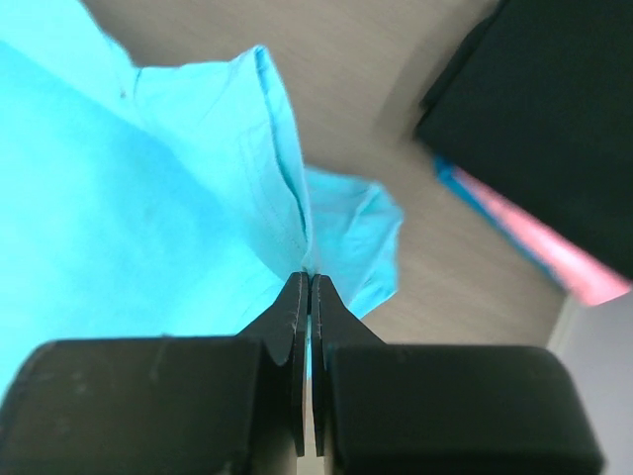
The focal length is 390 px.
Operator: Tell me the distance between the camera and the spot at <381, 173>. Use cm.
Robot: 35.1 centimetres
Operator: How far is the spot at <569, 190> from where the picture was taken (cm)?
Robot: 28.8 centimetres
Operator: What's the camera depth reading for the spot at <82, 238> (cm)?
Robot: 29.0 centimetres
